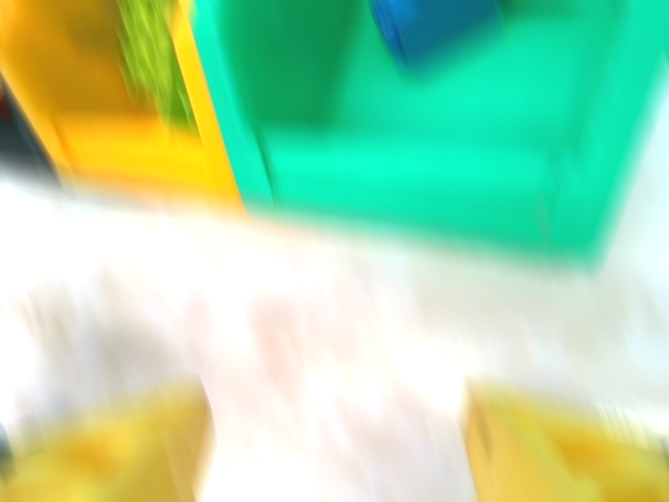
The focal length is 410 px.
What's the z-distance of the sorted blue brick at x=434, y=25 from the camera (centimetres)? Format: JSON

{"estimate_cm": 15.9}

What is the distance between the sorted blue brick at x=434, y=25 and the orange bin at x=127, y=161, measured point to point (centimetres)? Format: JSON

{"estimate_cm": 14.3}

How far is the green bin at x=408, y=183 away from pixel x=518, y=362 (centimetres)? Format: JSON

{"estimate_cm": 7.1}

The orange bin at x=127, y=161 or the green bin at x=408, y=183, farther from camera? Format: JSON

{"estimate": "orange bin"}

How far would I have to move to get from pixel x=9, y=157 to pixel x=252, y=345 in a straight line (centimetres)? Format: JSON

{"estimate_cm": 18.7}

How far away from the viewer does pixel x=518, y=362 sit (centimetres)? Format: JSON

{"estimate_cm": 13.8}

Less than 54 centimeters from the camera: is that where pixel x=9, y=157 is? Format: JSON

{"estimate": true}

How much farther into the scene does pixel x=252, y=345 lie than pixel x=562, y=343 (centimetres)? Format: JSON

{"estimate_cm": 4.6}

